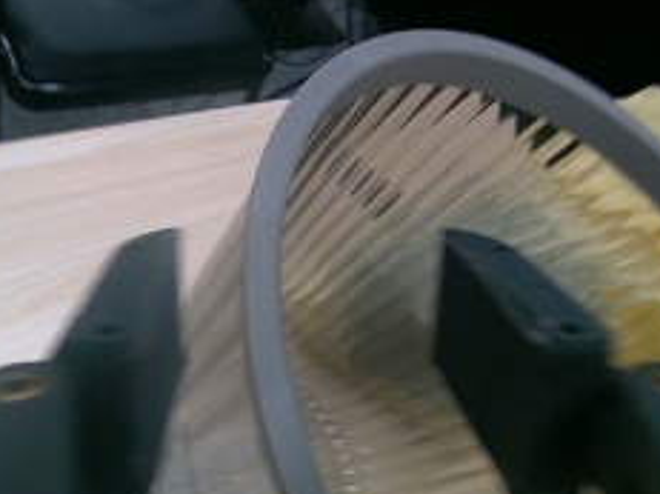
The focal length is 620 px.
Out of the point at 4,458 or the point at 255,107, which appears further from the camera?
the point at 255,107

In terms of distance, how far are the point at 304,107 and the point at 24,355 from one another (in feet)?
0.866

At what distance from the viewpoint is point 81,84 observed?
743mm

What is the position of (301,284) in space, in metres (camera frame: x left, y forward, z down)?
(0.013, 0.262, 0.016)

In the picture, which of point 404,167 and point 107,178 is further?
point 107,178

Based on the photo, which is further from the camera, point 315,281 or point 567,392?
point 315,281

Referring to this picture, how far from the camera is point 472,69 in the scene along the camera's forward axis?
20.6 cm

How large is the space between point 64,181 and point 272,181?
1.056 feet

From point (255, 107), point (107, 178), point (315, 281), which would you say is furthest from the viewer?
point (255, 107)

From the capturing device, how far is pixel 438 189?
0.798 feet

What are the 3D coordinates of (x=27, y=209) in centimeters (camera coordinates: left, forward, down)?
(18.7, 36.3, -2.3)

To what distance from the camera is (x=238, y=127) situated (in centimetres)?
49.1

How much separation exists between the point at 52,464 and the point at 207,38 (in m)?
0.867

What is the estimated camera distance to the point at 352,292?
27.2 centimetres

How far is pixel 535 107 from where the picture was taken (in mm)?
225

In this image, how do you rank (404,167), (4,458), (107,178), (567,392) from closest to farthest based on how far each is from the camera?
(4,458), (567,392), (404,167), (107,178)

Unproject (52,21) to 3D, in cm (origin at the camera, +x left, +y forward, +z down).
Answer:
(34.4, 72.8, -28.1)

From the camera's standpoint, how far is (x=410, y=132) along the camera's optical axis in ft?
0.726

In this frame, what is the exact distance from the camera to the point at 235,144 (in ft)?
1.578

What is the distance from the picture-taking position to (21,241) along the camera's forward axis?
351 mm

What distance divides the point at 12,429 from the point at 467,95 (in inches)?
7.44

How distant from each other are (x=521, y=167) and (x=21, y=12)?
0.693 m

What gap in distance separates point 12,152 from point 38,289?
9.7 cm
